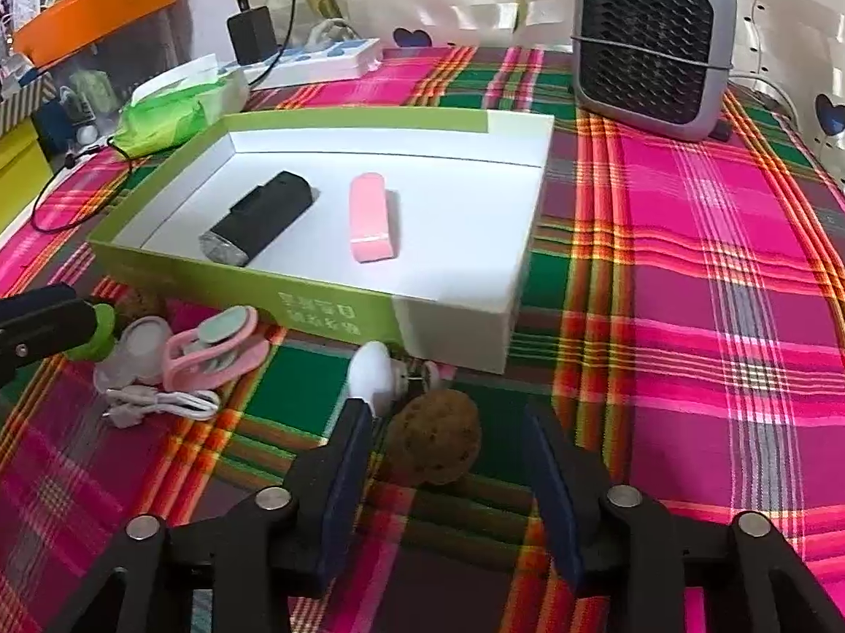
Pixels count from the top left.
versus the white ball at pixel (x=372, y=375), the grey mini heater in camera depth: farther
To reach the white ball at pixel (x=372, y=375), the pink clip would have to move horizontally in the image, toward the right.
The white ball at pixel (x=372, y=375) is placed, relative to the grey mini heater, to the left in this shot.
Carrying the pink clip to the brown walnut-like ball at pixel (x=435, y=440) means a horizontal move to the right in the frame.
